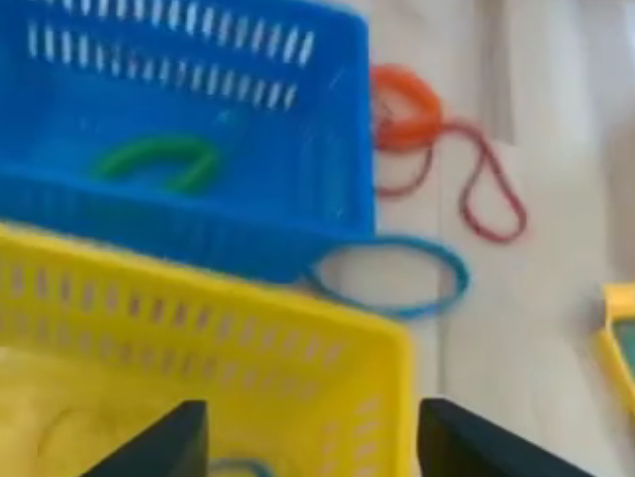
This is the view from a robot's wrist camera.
- How far are you from the yellow basket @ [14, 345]? Measure from the fingertips. Tell me briefly.
- Looks like 141 millimeters.
- For alignment with the blue bin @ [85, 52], would you move the gripper left or right? Tell me briefly.
- Left, as far as I can tell.
- How far ahead of the fingertips is the blue bin, measured along the gripper's pointing direction? Tell me briefly.
- 192 millimeters forward.
